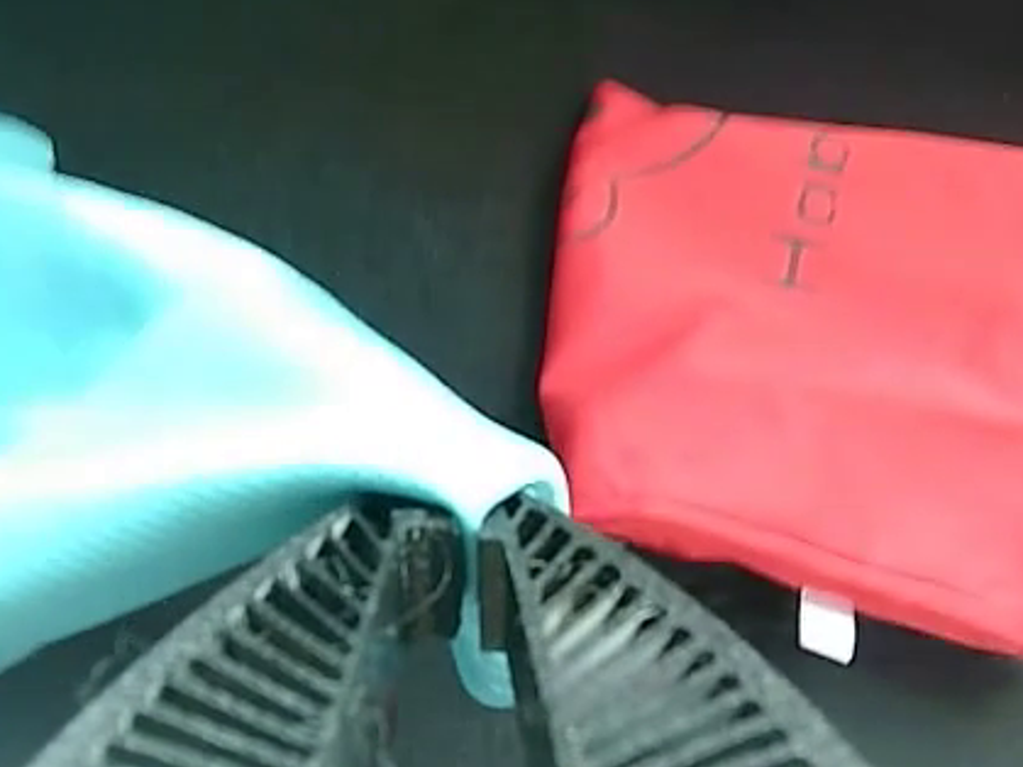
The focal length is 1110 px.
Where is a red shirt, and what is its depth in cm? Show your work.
Pixel: (848, 377)
Endpoints: (809, 647), (870, 128)
Size in pixels = sqrt((870 - 809)^2 + (647 - 128)^2) = 523 px
Physical size ≈ 14.6 cm
Distance from the camera = focal length * physical size / size in pixels = 1110 * 14.6 / 523 = 31.0 cm
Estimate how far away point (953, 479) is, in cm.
28.4
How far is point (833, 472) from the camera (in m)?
0.276
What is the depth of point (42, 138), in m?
0.297
